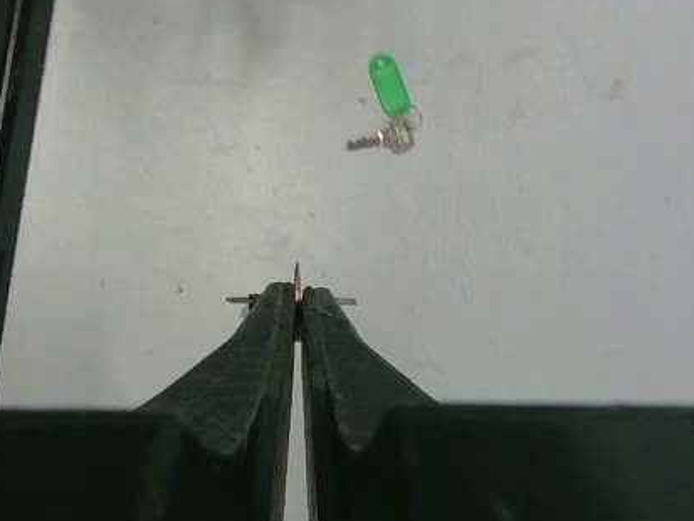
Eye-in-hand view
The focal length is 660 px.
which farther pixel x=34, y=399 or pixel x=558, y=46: pixel x=558, y=46
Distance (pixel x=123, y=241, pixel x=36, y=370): 9.9 cm
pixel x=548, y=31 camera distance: 53.2 cm
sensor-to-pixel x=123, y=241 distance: 43.4 cm
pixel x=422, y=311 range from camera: 49.4 cm
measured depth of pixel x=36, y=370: 41.6 cm
